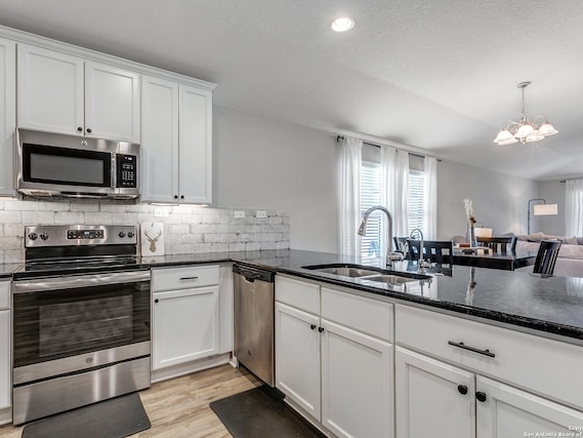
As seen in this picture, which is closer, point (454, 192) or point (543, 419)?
point (543, 419)

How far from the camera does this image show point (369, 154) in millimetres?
4694

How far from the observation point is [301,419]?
196 cm

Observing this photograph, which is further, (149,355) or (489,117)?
(489,117)

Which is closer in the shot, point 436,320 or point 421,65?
point 436,320

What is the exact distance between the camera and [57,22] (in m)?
2.02

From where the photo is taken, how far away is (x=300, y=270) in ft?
6.52

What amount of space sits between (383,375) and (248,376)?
146cm

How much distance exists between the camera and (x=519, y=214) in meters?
8.53

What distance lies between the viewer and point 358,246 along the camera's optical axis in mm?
4442

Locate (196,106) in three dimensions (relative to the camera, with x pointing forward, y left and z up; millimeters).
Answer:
(2775, 838, 988)

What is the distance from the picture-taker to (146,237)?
271cm

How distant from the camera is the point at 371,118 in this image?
3.86 m

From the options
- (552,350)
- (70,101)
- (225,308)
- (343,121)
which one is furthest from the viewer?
(343,121)

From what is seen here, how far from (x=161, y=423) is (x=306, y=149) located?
10.3 feet

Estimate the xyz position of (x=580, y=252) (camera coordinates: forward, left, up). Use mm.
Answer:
(4376, -3871, -453)

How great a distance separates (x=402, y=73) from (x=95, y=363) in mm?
3304

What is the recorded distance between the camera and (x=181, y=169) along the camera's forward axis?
270cm

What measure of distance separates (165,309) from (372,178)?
11.3 feet

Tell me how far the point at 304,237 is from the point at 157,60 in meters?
2.40

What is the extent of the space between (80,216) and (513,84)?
13.5ft

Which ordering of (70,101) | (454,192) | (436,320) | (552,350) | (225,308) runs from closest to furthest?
1. (552,350)
2. (436,320)
3. (70,101)
4. (225,308)
5. (454,192)

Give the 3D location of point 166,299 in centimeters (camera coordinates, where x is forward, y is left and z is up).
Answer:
(237, 94, -60)
